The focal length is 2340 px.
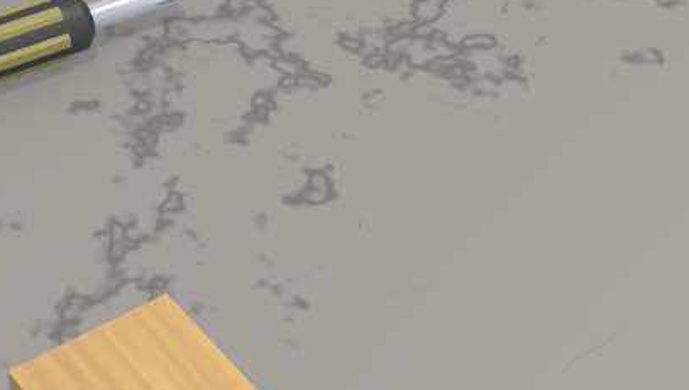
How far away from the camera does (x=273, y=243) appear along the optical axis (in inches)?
27.01

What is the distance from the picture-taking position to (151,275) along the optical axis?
0.677 metres

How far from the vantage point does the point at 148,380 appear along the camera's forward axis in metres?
0.583

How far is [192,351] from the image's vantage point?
59.0 cm

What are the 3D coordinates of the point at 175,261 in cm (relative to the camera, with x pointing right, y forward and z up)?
(-4.9, 68.1, -1.9)

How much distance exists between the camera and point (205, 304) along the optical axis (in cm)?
66.8

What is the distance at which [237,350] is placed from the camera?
0.655 m

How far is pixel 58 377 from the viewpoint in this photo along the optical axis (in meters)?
0.584

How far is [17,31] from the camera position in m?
0.730

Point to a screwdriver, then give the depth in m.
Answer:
(22, 39), 0.731 m

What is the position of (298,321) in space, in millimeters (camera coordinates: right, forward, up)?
(-13, 663, -36)
